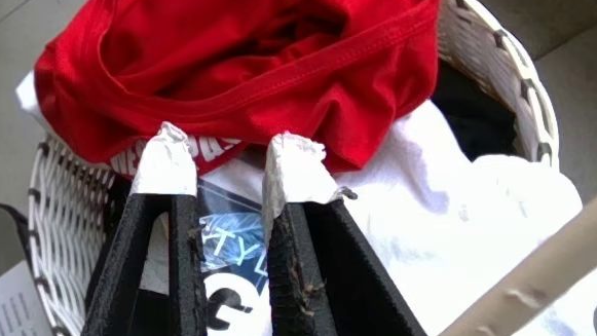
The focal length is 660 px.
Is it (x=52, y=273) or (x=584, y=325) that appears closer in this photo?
(x=584, y=325)

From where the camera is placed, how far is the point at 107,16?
1.324ft

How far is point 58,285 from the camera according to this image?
0.469 m

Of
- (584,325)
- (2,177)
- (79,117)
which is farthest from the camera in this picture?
(2,177)

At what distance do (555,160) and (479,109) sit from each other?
9.8cm

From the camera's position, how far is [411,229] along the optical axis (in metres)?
0.373

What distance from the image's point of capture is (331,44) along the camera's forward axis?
0.377m

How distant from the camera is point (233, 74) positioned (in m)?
0.393

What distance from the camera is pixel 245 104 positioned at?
386mm

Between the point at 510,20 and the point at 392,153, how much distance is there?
0.484 metres

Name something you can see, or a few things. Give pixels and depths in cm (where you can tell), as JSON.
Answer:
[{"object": "basket", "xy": [68, 217], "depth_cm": 51.2}, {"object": "hanger", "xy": [593, 237]}]

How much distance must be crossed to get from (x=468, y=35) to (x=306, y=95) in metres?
0.130

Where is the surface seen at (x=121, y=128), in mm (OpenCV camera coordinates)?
(-113, -25, 416)

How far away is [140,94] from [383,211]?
15.7 centimetres

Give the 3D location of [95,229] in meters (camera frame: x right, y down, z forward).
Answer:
(-0.170, 0.051, 0.536)

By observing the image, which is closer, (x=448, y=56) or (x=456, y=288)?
(x=456, y=288)

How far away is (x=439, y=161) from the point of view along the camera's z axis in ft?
1.270

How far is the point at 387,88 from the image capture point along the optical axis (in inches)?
15.46
